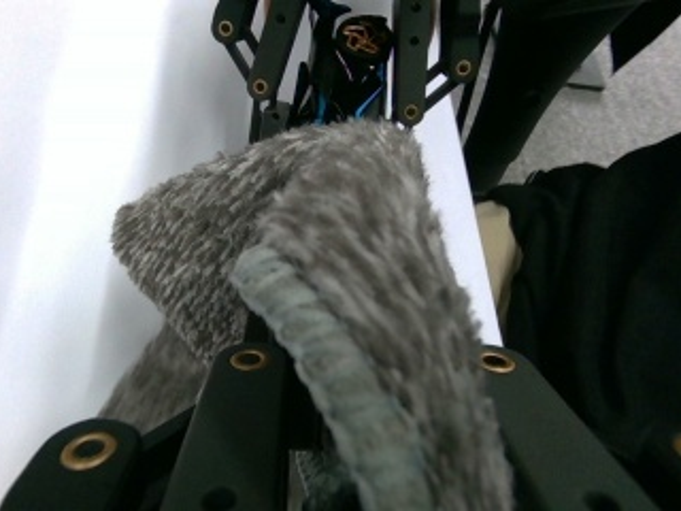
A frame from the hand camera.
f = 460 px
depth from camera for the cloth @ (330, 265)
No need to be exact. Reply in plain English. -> Maybe 3 inches.
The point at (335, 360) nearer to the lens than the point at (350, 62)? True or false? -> true
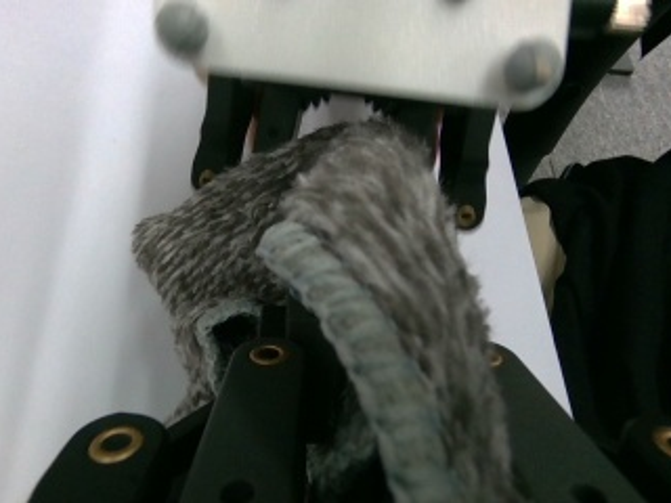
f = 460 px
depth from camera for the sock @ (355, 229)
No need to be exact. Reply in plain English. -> Maybe 3 inches.
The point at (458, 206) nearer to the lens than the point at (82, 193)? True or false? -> true
